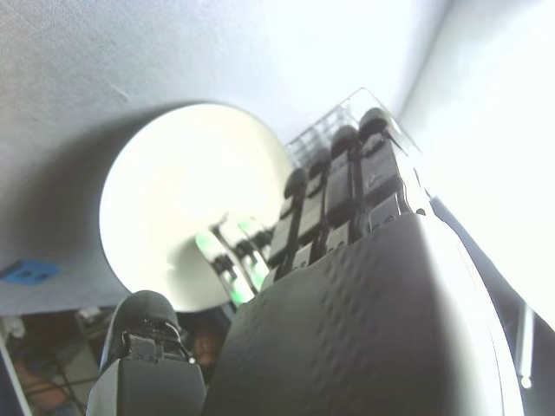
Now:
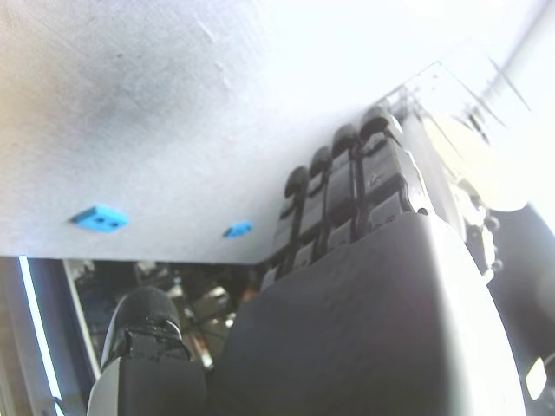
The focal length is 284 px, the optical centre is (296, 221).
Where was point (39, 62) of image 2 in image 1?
out of view
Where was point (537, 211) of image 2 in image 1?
[453, 217]
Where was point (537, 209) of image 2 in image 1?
[452, 215]
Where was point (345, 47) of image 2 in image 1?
[257, 96]
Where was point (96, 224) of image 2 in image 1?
[24, 278]
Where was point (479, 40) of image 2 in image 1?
[377, 80]
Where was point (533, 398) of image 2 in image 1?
hidden
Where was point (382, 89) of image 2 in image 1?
[301, 126]
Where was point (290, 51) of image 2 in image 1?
[206, 104]
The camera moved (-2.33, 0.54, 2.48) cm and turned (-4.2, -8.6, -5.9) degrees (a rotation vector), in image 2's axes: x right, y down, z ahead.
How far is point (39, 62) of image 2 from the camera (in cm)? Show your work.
Same point in image 1: out of view, so can't triangulate
Depth by eye ≈ 13.7 cm
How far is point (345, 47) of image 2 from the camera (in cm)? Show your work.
Same point in image 1: (257, 96)
Lens distortion: small
Without the rotation = (257, 96) rotated by (4.2, 8.6, 5.9) degrees = (314, 70)
Shift in x = 314 − 345 = -31 px
Pixels from centre = 314 − 296 = 18 px
Depth = (focal length × move right − pixels from centre × move ahead) / shift = (284 × (-2.33) − 18 × 2.48) / (-31) = (-661.72 − 44.64) / (-31) = -706.36 / (-31) = 22.8 cm
